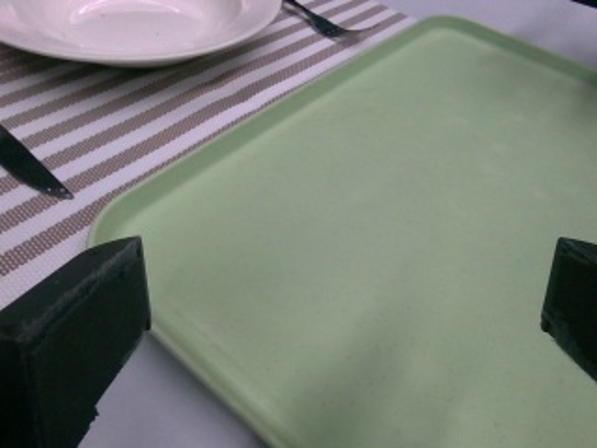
further back: the point at 458,140 or the point at 437,312: The point at 458,140.
the point at 437,96 depth: 29 cm.
the point at 437,208 depth (from camera): 22 cm.
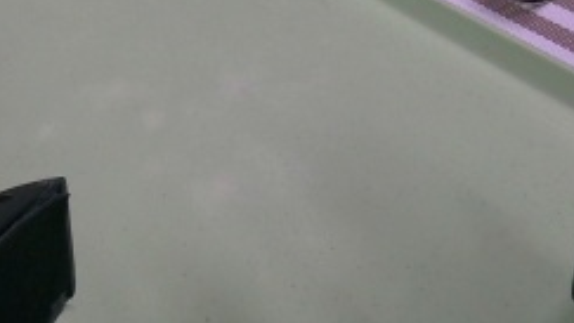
further back: the point at 185,310 or the point at 336,175: The point at 336,175.
the point at 459,291 depth: 15 cm.
the point at 232,24 depth (from camera): 23 cm.
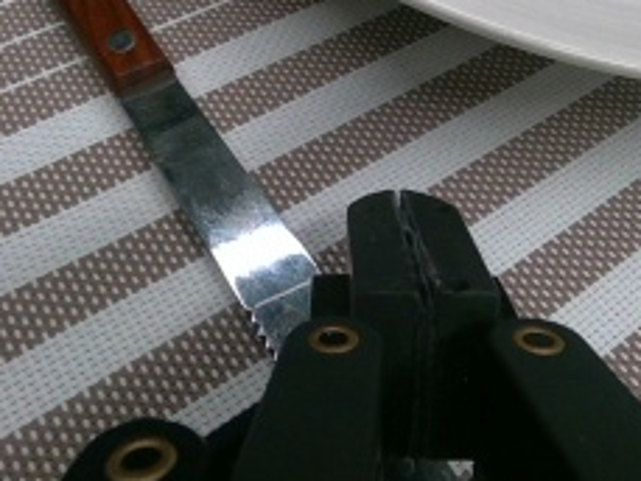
further back: the point at 286,230 or the point at 306,57: The point at 306,57.
the point at 555,88 depth: 14 cm.
the point at 443,40 depth (from camera): 14 cm.
